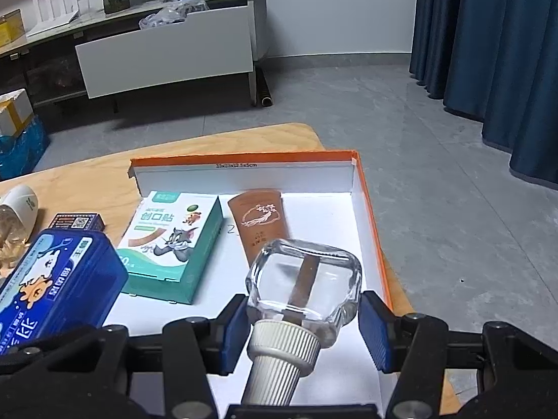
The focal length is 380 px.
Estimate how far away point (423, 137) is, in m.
1.212
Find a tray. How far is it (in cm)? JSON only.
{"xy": [368, 221], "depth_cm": 28.2}
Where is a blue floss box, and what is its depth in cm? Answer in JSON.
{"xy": [47, 287], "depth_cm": 14.3}
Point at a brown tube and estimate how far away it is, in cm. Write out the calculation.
Position in the image: (260, 221)
Edges: (238, 231), (285, 215)
Span in the image = sqrt((285 - 238)^2 + (231 - 215)^2) = 50 px
Physical span ≈ 4.2 cm
Distance from the camera = focal length * physical span / span in the image = 380 * 4.2 / 50 = 31.9 cm
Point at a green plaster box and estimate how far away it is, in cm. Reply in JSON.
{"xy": [171, 241], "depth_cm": 28.2}
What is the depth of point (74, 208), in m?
0.370
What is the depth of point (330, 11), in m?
1.494
